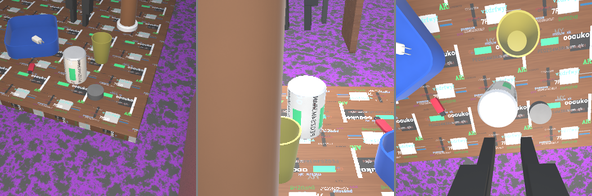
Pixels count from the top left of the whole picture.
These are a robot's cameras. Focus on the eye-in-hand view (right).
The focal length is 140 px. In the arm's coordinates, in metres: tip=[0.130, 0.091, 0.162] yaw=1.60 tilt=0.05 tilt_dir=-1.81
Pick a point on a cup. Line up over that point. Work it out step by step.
Cup: pixel (518, 33)
Spot straight below the gripper: (510, 109)
Offset right in the image ≈ 0.014 m
Offset up in the image ≈ 0.141 m
Image right, in the arm's axes = (cos(yaw), sin(yaw)) = (cos(1.60), sin(1.60)) = (-0.029, 1.000)
Image up, in the arm's axes = (-sin(yaw), cos(yaw)) = (-1.000, -0.029)
Move = offset right × image right + offset up × image up = 0.014 × (-0.029, 1.000) + 0.141 × (-1.000, -0.029) = (-0.141, 0.010) m
New position = tip + move = (0.130, 0.091) + (-0.141, 0.010) = (-0.011, 0.101) m
Length of the move = √((-0.141)² + 0.010²) = 0.141 m
Lined up already (within 0.02 m)? 0.141 ≥ 0.02, so no
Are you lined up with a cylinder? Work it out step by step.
Cylinder: pixel (539, 112)
Spot straight below the gripper: (510, 109)
Offset right in the image ≈ 0.070 m
Offset up in the image ≈ -0.040 m
Image right, in the arm's axes = (cos(yaw), sin(yaw)) = (cos(1.60), sin(1.60)) = (-0.029, 1.000)
Image up, in the arm's axes = (-sin(yaw), cos(yaw)) = (-1.000, -0.029)
Move = offset right × image right + offset up × image up = 0.070 × (-0.029, 1.000) + (-0.040) × (-1.000, -0.029) = (0.038, 0.071) m
New position = tip + move = (0.130, 0.091) + (0.038, 0.071) = (0.168, 0.162) m
Length of the move = √(0.038² + 0.071²) = 0.081 m
Lined up (within 0.02 m)? 0.081 ≥ 0.02, so no
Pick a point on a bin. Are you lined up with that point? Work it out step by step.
Bin: pixel (404, 65)
Spot straight below the gripper: (510, 109)
Offset right in the image ≈ -0.259 m
Offset up in the image ≈ 0.071 m
Image right, in the arm's axes = (cos(yaw), sin(yaw)) = (cos(1.60), sin(1.60)) = (-0.029, 1.000)
Image up, in the arm's axes = (-sin(yaw), cos(yaw)) = (-1.000, -0.029)
Move = offset right × image right + offset up × image up = -0.259 × (-0.029, 1.000) + 0.071 × (-1.000, -0.029) = (-0.063, -0.261) m
New position = tip + move = (0.130, 0.091) + (-0.063, -0.261) = (0.067, -0.170) m
Length of the move = √((-0.063)² + (-0.261)²) = 0.268 m
Lined up (within 0.02 m)? 0.268 ≥ 0.02, so no
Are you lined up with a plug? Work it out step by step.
Plug: pixel (438, 106)
Spot straight below the gripper: (510, 109)
Offset right in the image ≈ -0.188 m
Offset up in the image ≈ -0.033 m (as if seen from straight overhead; perspective puts the point's pixel above the landing spot)
Image right, in the arm's axes = (cos(yaw), sin(yaw)) = (cos(1.60), sin(1.60)) = (-0.029, 1.000)
Image up, in the arm's axes = (-sin(yaw), cos(yaw)) = (-1.000, -0.029)
Move = offset right × image right + offset up × image up = -0.188 × (-0.029, 1.000) + (-0.033) × (-1.000, -0.029) = (0.038, -0.187) m
New position = tip + move = (0.130, 0.091) + (0.038, -0.187) = (0.168, -0.096) m
Length of the move = √(0.038² + (-0.187)²) = 0.191 m
Lined up (within 0.02 m)? 0.191 ≥ 0.02, so no
